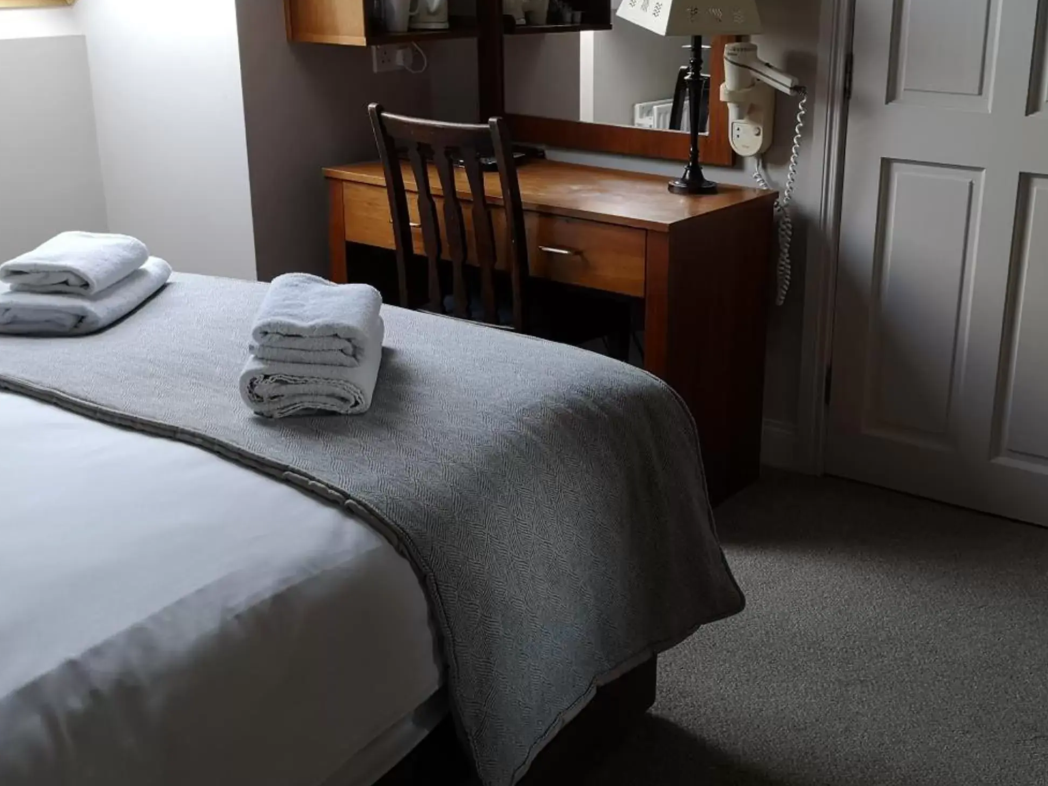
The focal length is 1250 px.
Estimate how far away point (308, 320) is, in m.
1.753
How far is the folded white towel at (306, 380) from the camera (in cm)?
172.2
